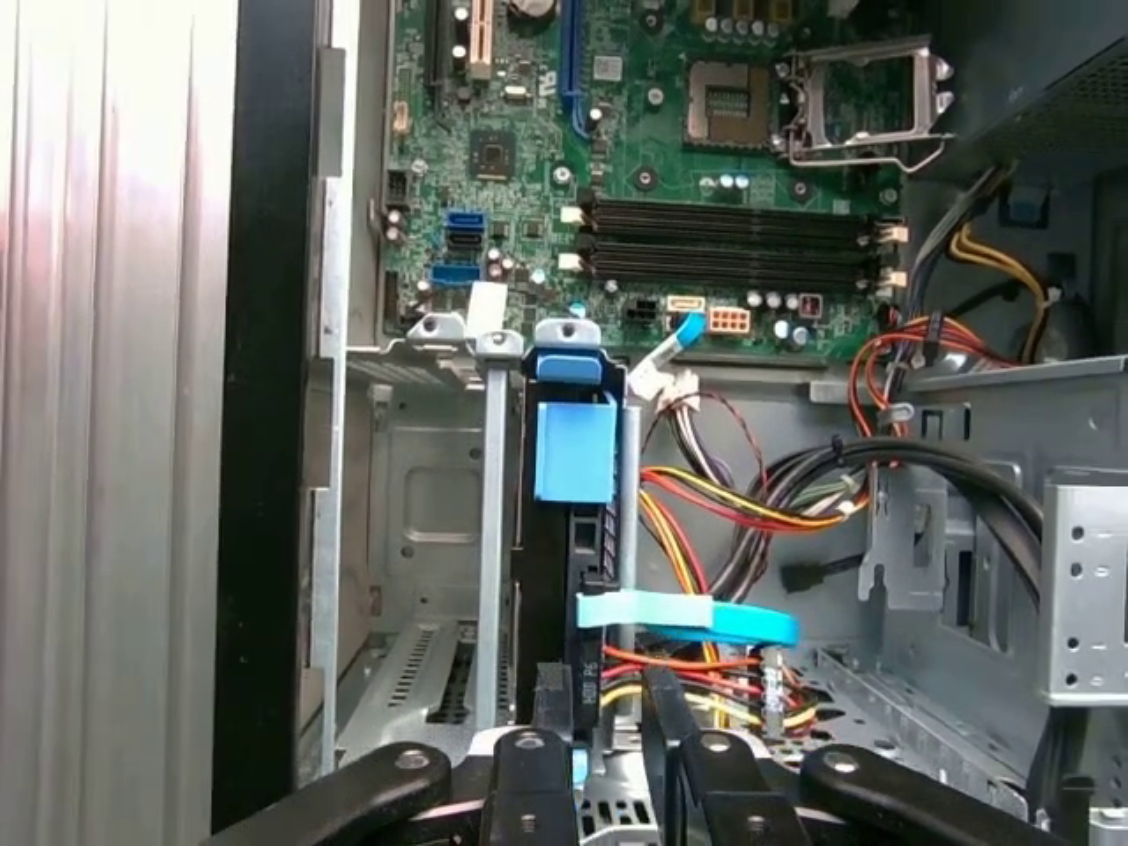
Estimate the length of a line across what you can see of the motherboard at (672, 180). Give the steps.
Actual size: about 24.5 cm
Endpoints: (386, 180), (901, 180)
Apparent size = 901 - 386 = 515 px
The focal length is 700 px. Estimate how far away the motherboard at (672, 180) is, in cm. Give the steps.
Distance from the camera = focal length * actual size / apparent size = 700 * 24.5 / 515 = 33.3 cm
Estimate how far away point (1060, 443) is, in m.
0.23
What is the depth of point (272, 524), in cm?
16.4
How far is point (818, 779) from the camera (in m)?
0.10
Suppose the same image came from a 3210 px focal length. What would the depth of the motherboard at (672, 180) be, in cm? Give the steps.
Distance from the camera = focal length * actual size / apparent size = 3210 * 24.5 / 515 = 152.7 cm
